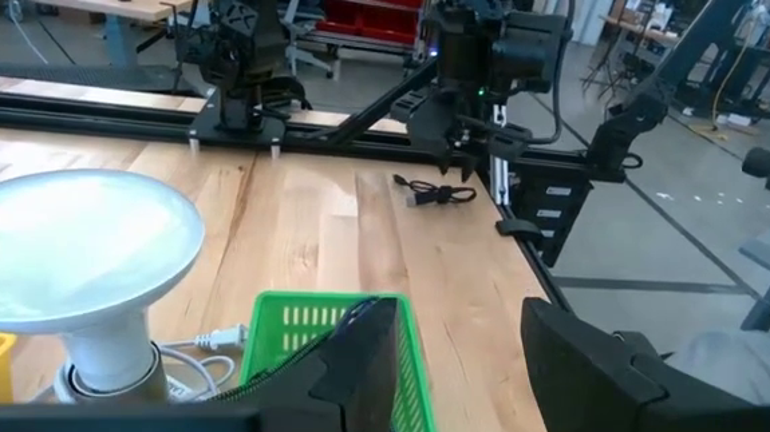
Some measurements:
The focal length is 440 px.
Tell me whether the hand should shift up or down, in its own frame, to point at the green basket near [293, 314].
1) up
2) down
2
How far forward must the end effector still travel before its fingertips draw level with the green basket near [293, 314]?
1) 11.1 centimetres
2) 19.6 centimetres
2
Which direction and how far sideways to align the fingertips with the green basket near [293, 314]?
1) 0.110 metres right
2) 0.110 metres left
2
